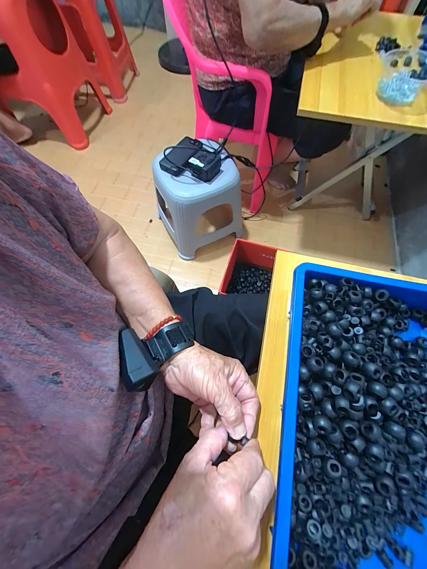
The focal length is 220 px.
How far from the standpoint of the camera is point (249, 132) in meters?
0.789

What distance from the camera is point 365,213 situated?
992mm

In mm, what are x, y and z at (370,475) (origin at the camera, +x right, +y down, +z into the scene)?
(166, 201, 236)

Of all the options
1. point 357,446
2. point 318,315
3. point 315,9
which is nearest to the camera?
point 357,446

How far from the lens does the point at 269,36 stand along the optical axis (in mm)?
534

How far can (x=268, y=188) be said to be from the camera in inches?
43.46

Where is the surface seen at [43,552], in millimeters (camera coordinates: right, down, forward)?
(-153, 241, 202)

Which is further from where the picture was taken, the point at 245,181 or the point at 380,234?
the point at 245,181

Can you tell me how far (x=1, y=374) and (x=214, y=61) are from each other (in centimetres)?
85.8

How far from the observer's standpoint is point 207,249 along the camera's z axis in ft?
3.297

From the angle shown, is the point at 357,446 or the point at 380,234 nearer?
the point at 357,446

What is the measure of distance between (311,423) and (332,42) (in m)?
1.018

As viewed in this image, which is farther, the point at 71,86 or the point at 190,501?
the point at 71,86

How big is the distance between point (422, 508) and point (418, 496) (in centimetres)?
1.2

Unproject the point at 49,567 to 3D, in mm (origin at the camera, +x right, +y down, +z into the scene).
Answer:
(-181, 311, 246)

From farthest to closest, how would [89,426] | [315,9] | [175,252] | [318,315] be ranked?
[175,252] → [315,9] → [318,315] → [89,426]

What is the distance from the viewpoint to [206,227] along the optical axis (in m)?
1.016

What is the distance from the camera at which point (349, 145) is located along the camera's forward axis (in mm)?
950

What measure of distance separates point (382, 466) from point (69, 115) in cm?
164.6

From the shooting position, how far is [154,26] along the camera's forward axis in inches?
68.65

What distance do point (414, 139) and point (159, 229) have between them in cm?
114.0

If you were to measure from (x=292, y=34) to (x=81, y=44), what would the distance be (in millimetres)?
1510

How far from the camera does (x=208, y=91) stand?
0.745 metres
